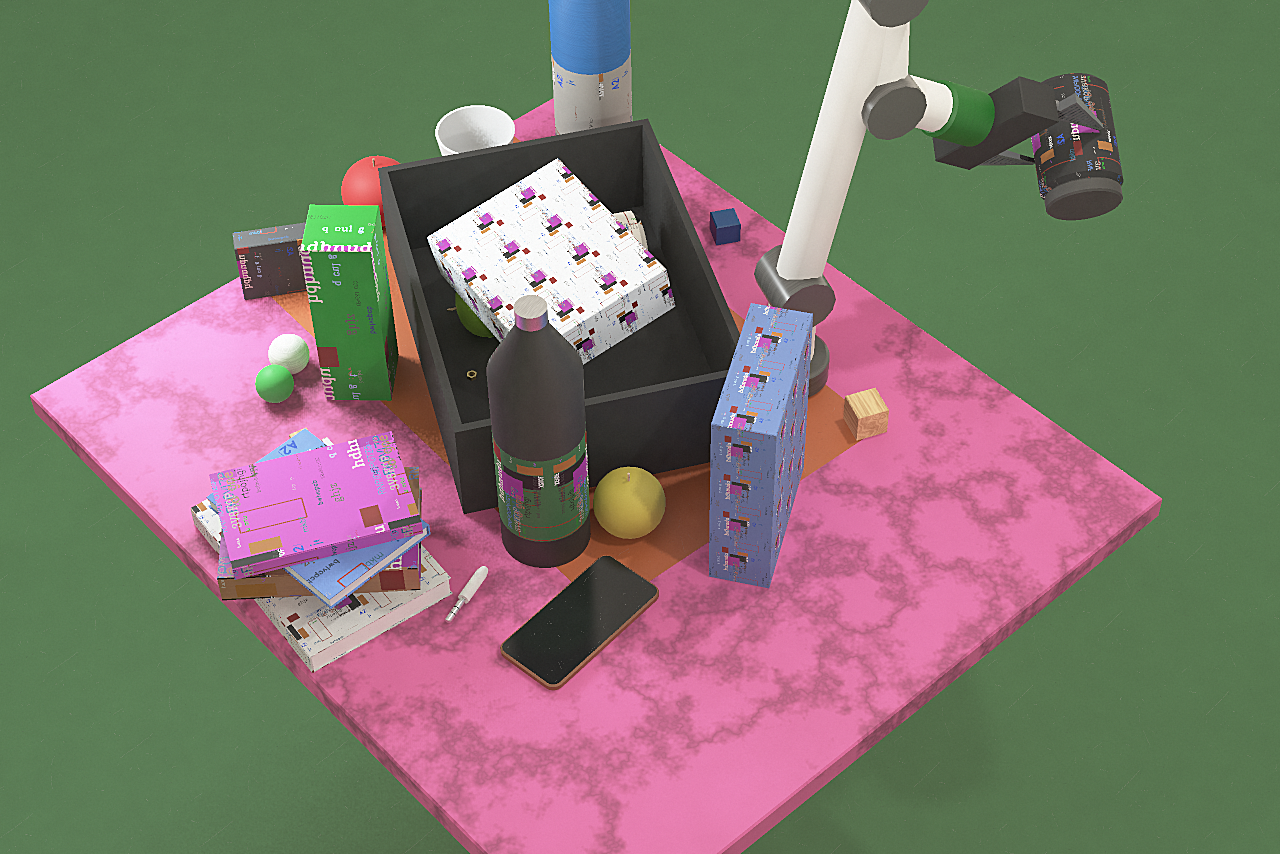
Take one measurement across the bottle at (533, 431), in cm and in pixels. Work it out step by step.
Real size: about 8.5 cm
Edge pixels: (492, 433), (585, 429)
Size in the image = sqrt((585 - 492)^2 + (433 - 429)^2) = 93 px
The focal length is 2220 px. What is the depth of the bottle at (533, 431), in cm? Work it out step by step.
Distance = focal length * real size / size in the image = 2220 * 8.5 / 93 = 202.9 cm
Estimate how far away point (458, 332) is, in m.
2.370
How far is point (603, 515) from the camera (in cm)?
214.3
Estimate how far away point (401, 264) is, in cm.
232.7
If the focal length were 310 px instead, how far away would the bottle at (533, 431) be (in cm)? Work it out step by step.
Distance = focal length * real size / size in the image = 310 * 8.5 / 93 = 28.3 cm
